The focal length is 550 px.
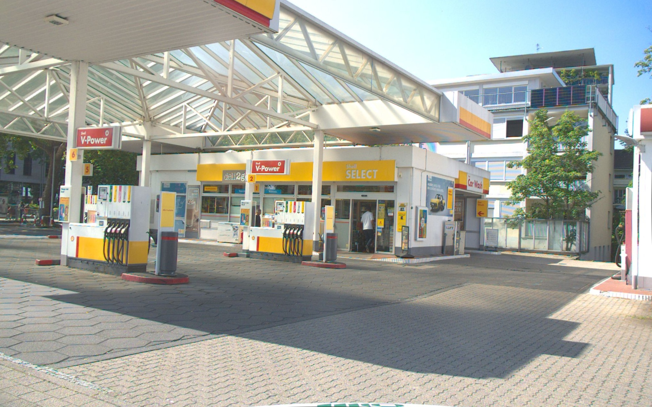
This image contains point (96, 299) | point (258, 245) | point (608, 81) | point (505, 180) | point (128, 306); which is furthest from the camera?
point (608, 81)

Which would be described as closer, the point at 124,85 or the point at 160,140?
the point at 124,85

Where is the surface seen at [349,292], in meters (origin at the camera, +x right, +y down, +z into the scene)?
(0.40, 1.89, 11.79)

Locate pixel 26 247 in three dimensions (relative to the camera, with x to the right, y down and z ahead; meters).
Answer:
(-10.43, 1.53, 18.80)

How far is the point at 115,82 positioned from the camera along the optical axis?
25.1m

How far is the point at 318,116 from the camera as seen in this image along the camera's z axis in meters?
22.9

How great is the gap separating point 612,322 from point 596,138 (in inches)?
1205

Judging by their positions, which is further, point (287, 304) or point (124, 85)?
point (124, 85)

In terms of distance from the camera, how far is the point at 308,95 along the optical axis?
881 inches

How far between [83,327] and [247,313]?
2.50 meters

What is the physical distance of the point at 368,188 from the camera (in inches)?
1079

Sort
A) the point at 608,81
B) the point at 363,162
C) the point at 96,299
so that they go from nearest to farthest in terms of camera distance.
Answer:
the point at 96,299
the point at 363,162
the point at 608,81

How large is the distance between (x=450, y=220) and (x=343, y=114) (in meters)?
7.23

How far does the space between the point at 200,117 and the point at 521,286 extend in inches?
834

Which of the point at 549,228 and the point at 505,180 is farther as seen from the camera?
the point at 505,180

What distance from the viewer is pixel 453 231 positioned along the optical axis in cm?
2593

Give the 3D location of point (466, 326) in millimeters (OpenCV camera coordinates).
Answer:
(1989, 1772, 8084)

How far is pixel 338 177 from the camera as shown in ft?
76.3

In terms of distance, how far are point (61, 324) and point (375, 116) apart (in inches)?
639

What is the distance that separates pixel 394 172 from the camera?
21.9 metres

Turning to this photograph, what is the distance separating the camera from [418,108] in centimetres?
2047

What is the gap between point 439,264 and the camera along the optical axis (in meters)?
20.0

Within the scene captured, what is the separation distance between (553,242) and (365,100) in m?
17.7
